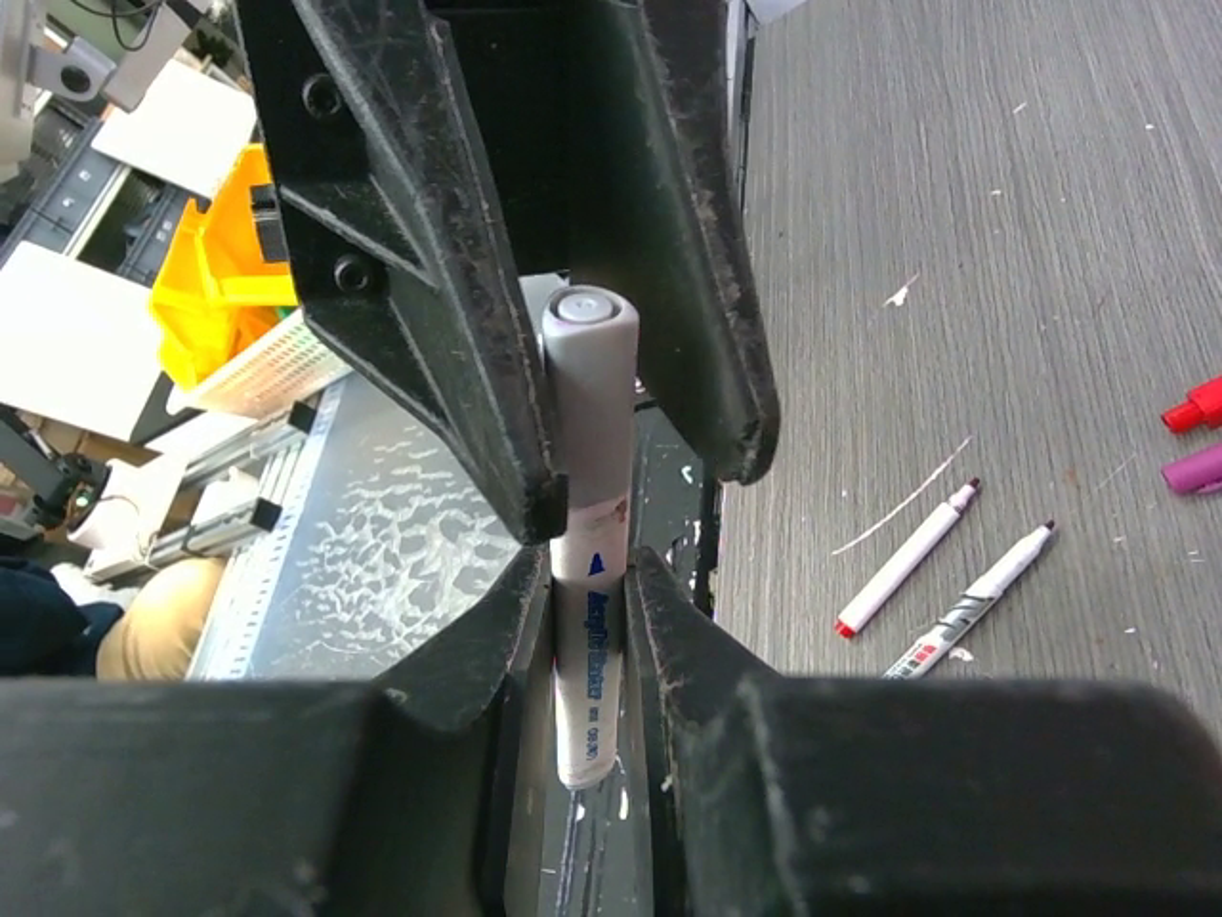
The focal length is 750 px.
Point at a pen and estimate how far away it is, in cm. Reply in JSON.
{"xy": [888, 577], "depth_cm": 32.1}
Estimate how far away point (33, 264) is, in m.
3.072
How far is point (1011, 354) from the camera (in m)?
0.336
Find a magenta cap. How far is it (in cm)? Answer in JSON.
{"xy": [1198, 472], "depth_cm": 26.1}
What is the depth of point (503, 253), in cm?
9.2
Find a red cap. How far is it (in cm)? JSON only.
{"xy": [1203, 409], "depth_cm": 26.6}
